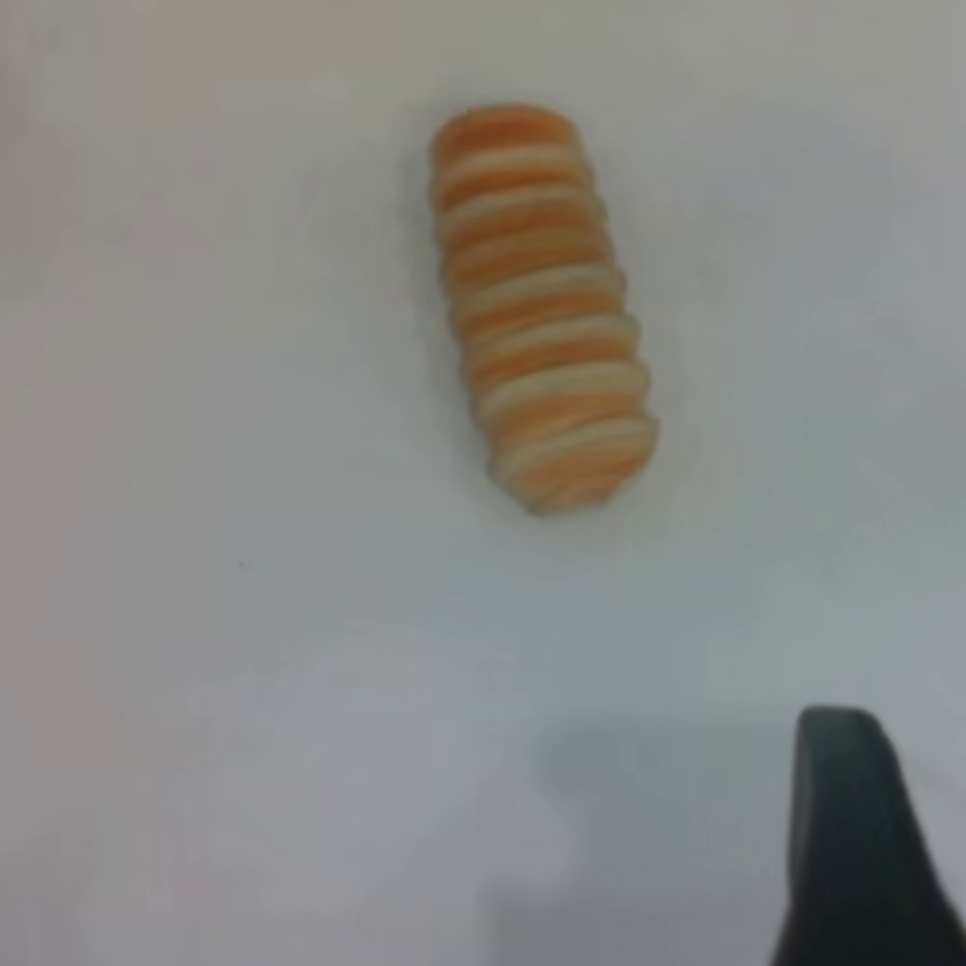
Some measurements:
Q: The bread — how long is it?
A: 15 centimeters
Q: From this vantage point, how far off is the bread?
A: 42 centimeters
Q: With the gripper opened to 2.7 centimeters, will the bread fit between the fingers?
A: no
